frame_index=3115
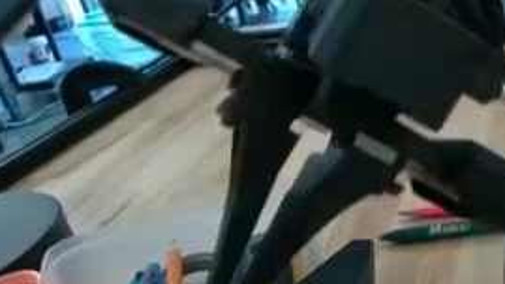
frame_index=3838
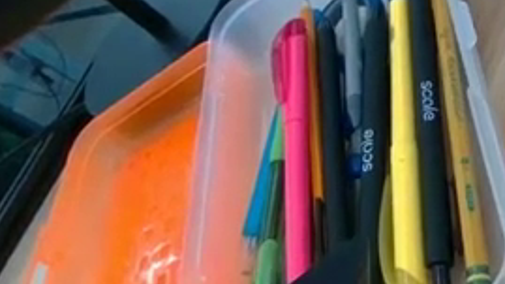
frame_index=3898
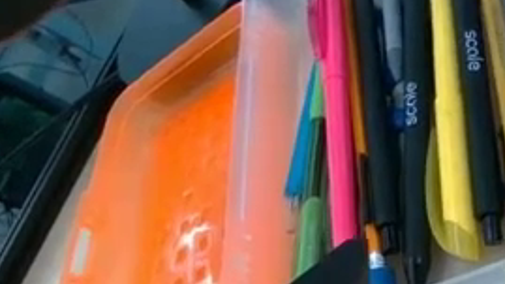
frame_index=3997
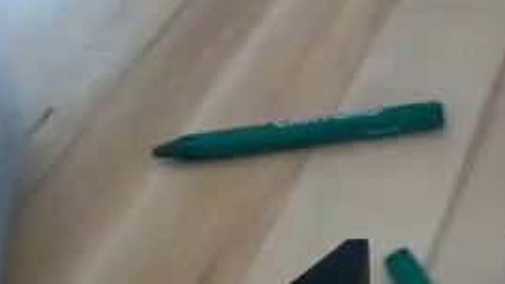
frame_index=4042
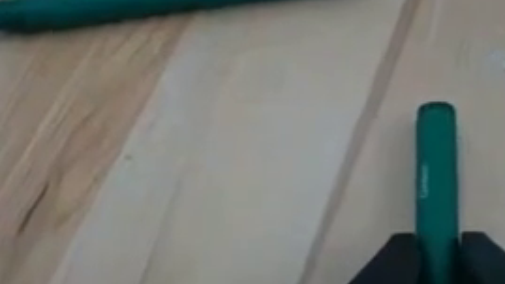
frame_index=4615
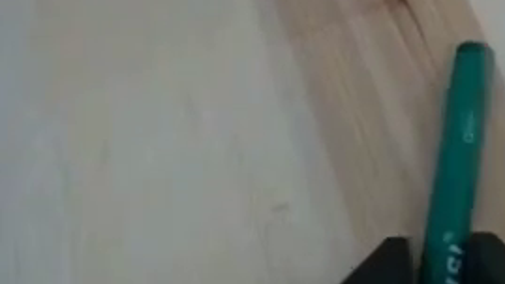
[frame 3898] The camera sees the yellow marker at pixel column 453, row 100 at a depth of 0.212 metres.
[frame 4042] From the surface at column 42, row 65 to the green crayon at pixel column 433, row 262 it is 0.068 metres.
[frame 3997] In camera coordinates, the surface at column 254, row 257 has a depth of 0.167 metres.
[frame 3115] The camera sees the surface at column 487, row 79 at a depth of 0.187 metres.
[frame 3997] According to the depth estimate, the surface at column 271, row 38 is 0.222 metres from the camera.
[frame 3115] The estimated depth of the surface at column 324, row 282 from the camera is 0.084 metres.
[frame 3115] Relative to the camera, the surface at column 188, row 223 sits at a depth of 0.353 metres.
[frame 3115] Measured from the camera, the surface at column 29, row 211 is 0.441 metres away.
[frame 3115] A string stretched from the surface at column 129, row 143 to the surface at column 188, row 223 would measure 0.265 metres.
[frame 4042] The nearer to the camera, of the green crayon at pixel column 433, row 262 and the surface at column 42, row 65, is the green crayon at pixel column 433, row 262.
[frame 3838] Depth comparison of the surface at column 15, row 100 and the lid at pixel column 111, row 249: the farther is the surface at column 15, row 100.
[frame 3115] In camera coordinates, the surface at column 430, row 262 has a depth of 0.310 metres.
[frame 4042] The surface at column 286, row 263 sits 0.077 metres from the camera.
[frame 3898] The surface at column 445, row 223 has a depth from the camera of 0.194 metres.
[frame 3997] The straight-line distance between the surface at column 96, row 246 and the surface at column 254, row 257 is 0.046 metres.
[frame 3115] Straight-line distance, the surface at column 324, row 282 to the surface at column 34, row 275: 0.291 metres.
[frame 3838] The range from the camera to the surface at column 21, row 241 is 0.483 metres.
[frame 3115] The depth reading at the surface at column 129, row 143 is 0.604 metres.
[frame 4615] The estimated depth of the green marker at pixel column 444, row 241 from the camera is 0.086 metres.
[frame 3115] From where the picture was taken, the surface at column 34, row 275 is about 0.344 metres away.
